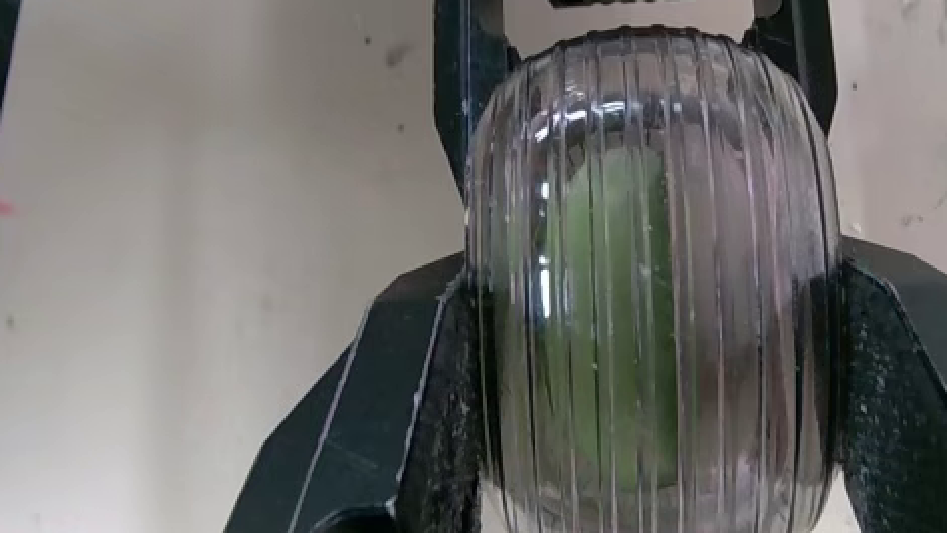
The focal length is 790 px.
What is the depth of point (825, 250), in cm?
8.6
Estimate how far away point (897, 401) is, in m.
0.073
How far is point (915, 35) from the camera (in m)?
0.198
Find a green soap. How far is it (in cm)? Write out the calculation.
Position in the image: (610, 272)
Opposite edges: (602, 158), (616, 475)
Apparent size = sqrt((616 - 602)^2 + (475 - 158)^2) = 317 px
Real size: about 3.4 cm
Distance = focal length * real size / apparent size = 790 * 3.4 / 317 = 8.5 cm
